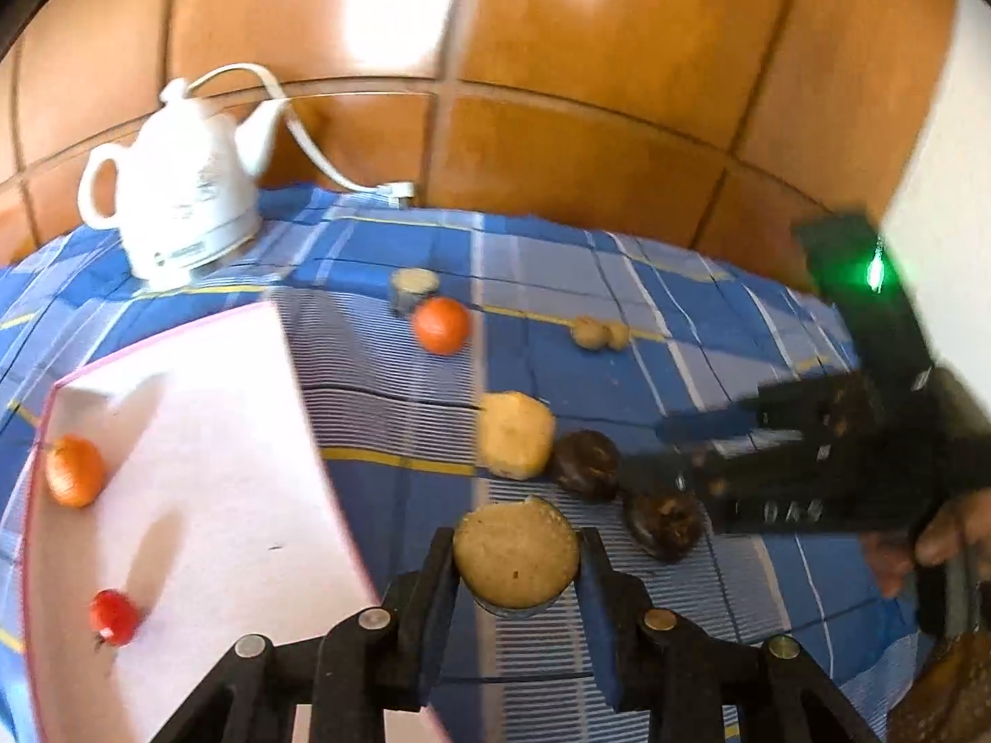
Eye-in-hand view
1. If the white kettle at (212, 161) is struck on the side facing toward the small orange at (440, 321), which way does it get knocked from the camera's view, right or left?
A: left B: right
A
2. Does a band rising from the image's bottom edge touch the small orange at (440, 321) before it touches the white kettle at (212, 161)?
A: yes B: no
A
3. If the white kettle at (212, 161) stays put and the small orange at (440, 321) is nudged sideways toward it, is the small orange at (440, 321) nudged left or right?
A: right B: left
B
